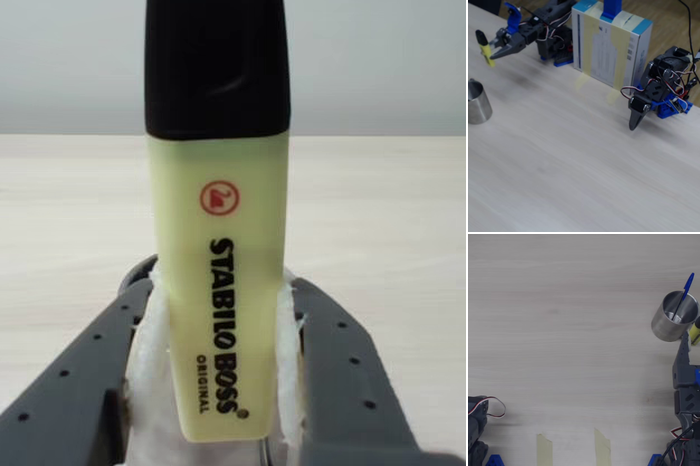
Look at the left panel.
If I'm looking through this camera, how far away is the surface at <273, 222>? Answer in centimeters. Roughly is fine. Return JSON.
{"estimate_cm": 10}

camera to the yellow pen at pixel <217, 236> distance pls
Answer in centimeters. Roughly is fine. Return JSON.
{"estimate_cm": 10}

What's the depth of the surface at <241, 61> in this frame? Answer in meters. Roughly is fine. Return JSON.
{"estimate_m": 0.09}

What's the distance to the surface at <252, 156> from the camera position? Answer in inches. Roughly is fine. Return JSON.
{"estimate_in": 4}

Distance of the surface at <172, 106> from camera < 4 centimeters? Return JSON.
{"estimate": false}

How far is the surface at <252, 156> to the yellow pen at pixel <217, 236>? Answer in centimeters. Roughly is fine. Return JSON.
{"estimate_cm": 2}

